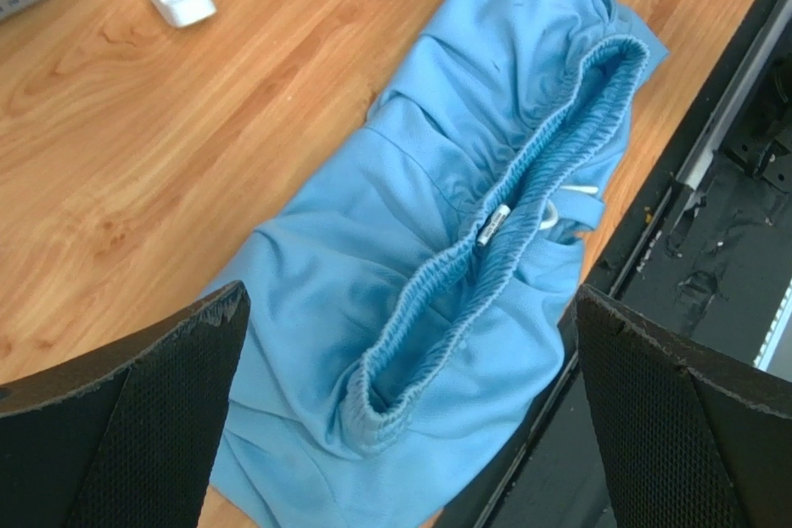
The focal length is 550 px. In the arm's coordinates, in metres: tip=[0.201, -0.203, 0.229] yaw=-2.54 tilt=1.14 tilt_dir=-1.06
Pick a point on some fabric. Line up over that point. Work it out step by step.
Fabric: pixel (512, 106)
Where the gripper would land: (348, 336)
Gap right in the picture ≈ 0.110 m
Gap up in the picture ≈ 0.164 m
Picture right, in the arm's axes = (cos(yaw), sin(yaw)) = (cos(-2.54), sin(-2.54)) = (-0.824, -0.566)
Picture up, in the arm's axes = (-sin(yaw), cos(yaw)) = (0.566, -0.824)
Move = gap right * picture right + gap up * picture up = 0.110 * (-0.824, -0.566) + 0.164 * (0.566, -0.824) = (0.002, -0.197) m
Target = tip + move = (0.201, -0.203) + (0.002, -0.197) = (0.203, -0.400) m
Length of the move = sqrt(0.002^2 + (-0.197)^2) = 0.197 m
Already lined up (within 0.02 m)? 0.197 >= 0.02, so no
